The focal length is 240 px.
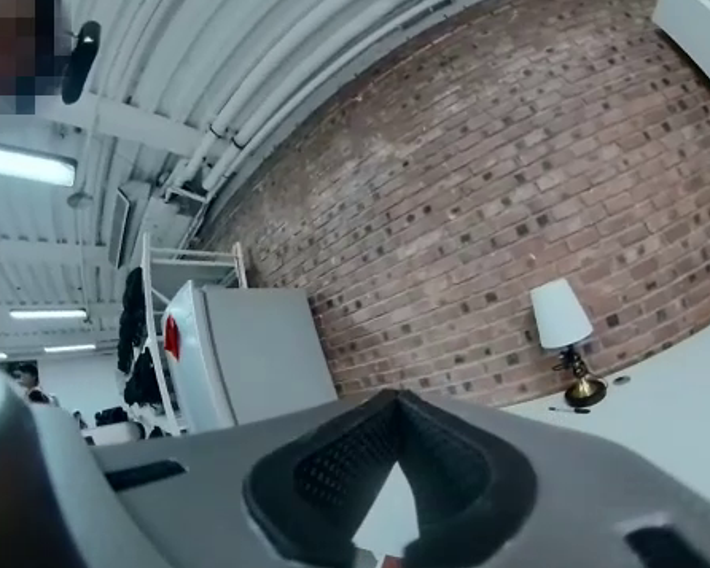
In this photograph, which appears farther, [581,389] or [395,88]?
[395,88]

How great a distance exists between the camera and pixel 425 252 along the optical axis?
898mm

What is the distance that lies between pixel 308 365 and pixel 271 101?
1.408m

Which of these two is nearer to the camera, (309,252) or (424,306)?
(424,306)

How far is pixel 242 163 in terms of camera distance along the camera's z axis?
66.67 inches

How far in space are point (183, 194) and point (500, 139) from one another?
206.9 cm

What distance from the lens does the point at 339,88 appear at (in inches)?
46.82

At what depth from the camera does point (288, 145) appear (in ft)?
4.691

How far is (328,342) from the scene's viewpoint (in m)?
1.209

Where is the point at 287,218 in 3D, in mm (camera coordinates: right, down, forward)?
(-410, -385, 1402)

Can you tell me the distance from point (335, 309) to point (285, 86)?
1.232 metres

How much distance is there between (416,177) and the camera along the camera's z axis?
3.000 ft

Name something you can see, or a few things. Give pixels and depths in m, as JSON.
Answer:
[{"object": "table lamp", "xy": [564, 317], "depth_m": 0.494}]

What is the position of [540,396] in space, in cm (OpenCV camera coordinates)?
(62.5, 40.8, 63.6)

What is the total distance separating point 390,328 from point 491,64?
125.2cm

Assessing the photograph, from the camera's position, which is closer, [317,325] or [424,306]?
[424,306]

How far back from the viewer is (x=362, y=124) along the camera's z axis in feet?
3.553

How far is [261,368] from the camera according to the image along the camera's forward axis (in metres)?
0.875
